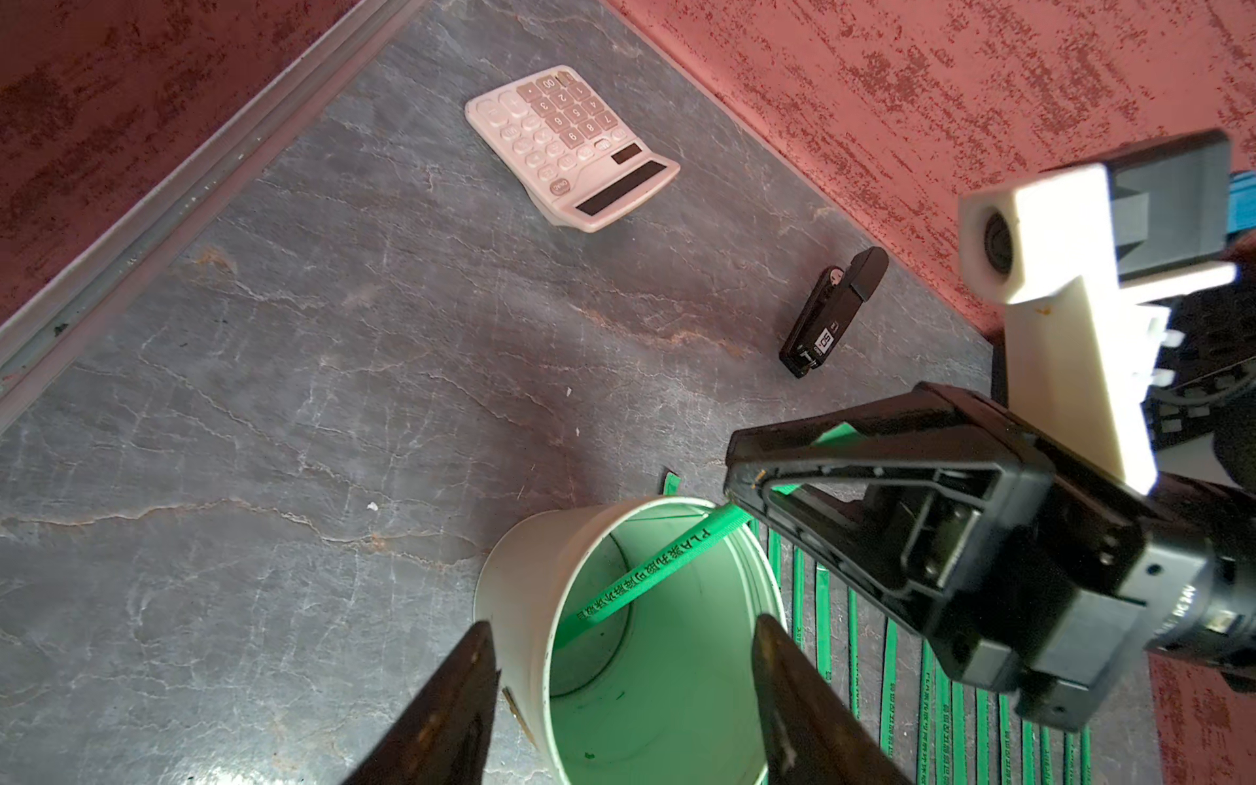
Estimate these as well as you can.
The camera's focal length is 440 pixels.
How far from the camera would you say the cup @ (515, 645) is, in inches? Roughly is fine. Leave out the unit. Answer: 6
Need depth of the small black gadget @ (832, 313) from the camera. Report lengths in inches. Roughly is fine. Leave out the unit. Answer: 17
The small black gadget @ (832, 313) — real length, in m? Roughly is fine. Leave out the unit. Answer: 0.15
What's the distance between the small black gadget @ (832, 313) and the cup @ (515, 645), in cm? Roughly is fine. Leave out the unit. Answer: 39
